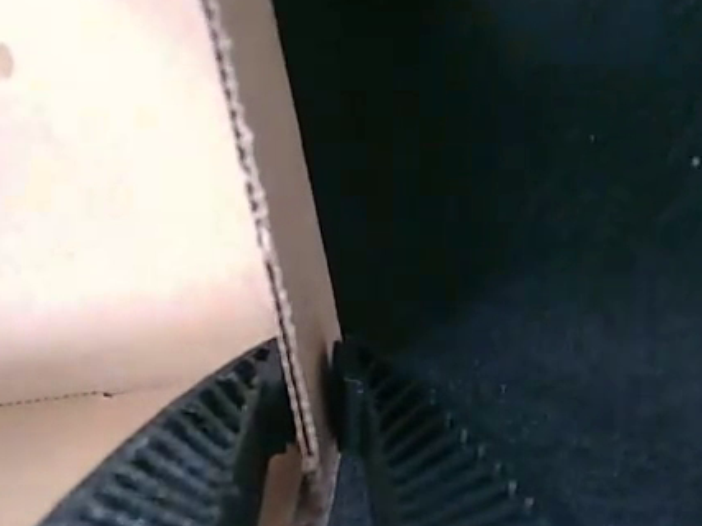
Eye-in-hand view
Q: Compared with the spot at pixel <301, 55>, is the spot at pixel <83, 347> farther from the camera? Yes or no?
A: Yes
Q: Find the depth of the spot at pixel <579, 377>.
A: Estimated at 145 mm.
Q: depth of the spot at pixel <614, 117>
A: 129 mm or so.
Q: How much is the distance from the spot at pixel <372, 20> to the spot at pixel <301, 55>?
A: approx 14 mm
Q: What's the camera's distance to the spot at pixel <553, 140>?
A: It's roughly 131 mm from the lens.
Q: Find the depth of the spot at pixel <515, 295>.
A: The spot at pixel <515, 295> sits about 141 mm away.
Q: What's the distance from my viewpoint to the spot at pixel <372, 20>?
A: About 128 mm.
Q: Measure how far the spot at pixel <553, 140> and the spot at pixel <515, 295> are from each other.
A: Close to 30 mm.
